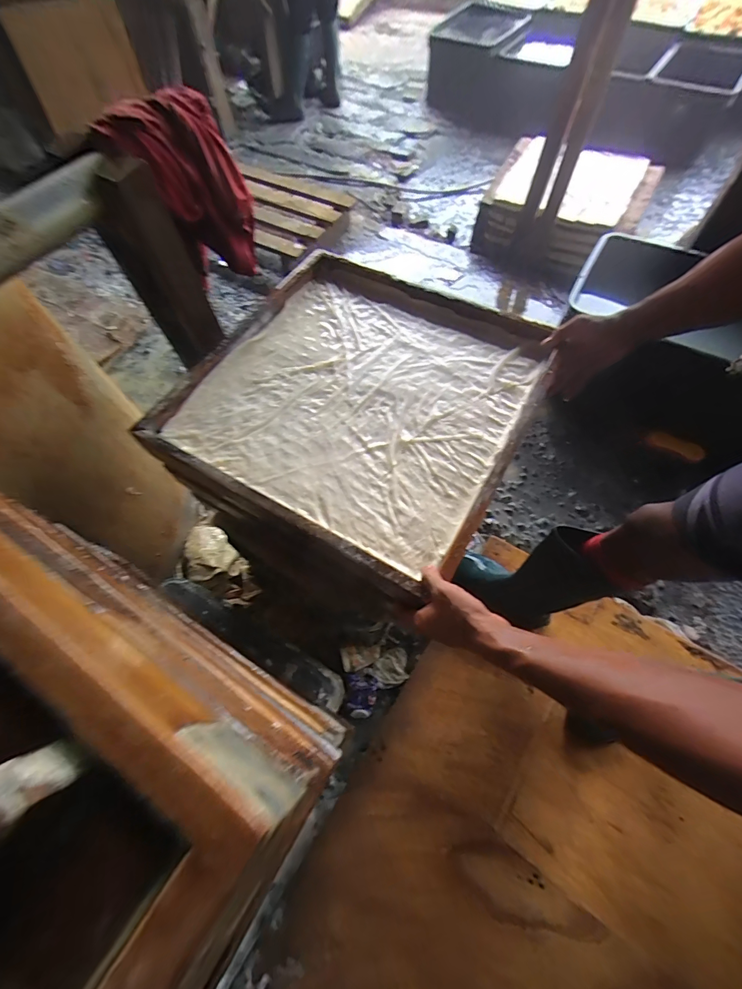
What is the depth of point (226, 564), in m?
0.989
